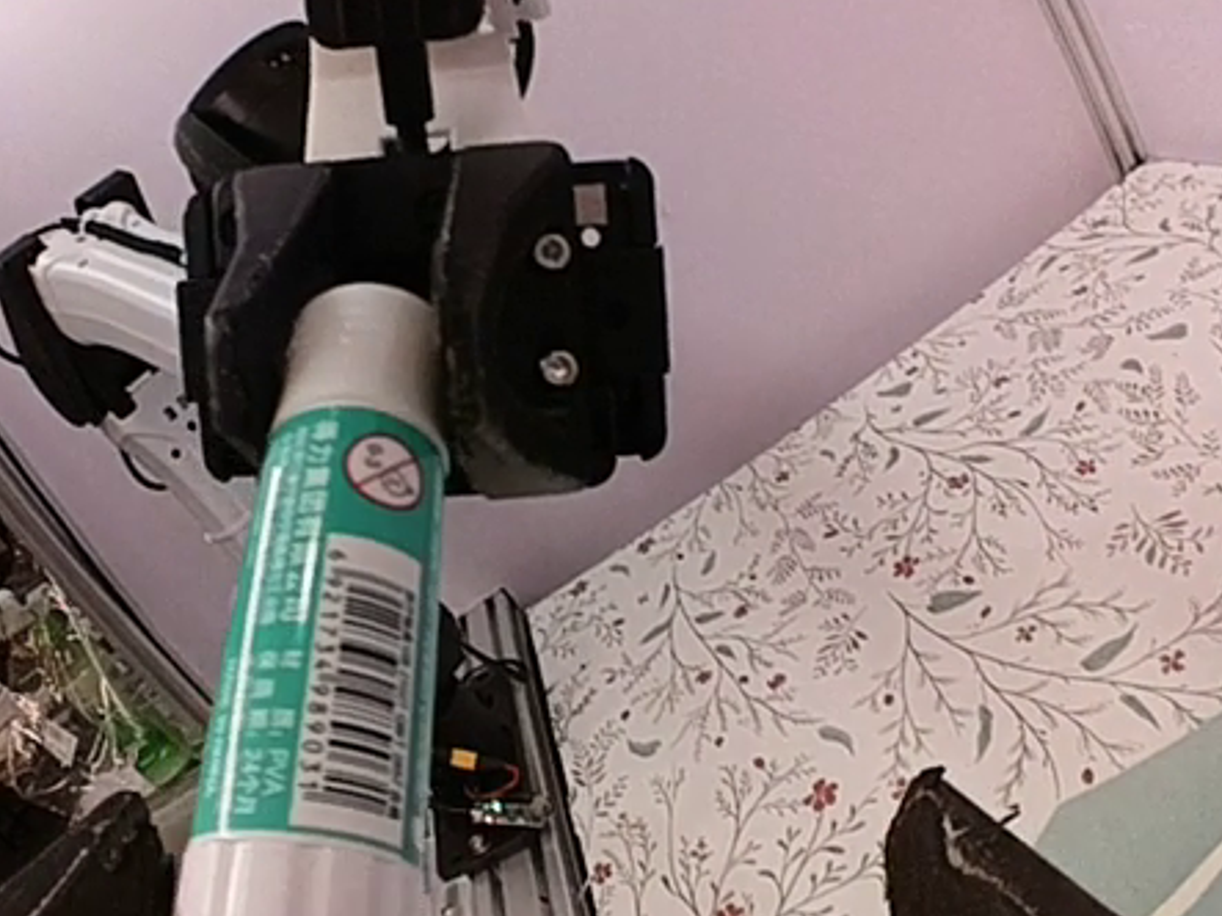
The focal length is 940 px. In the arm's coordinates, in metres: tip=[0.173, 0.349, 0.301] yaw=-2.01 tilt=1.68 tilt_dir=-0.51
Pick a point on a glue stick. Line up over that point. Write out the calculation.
Glue stick: at (302, 903)
Going straight down, the gripper lands at: (523, 841)
Error right in the picture ≈ -0.009 m
Error up in the picture ≈ -0.022 m
Picture right, in the arm's axes = (cos(yaw), sin(yaw)) = (cos(-2.01), sin(-2.01)) = (-0.425, -0.905)
Picture up, in the arm's axes = (-sin(yaw), cos(yaw)) = (0.905, -0.425)
Move = error right × picture right + error up × picture up = -0.009 × (-0.425, -0.905) + (-0.022) × (0.905, -0.425) = (-0.016, 0.017) m
Target = tip + move = (0.173, 0.349) + (-0.016, 0.017) = (0.157, 0.366) m
Distance to move = √((-0.016)² + 0.017²) = 0.023 m
Lined up to begin with (within 0.02 m)? 0.023 ≥ 0.02, so no
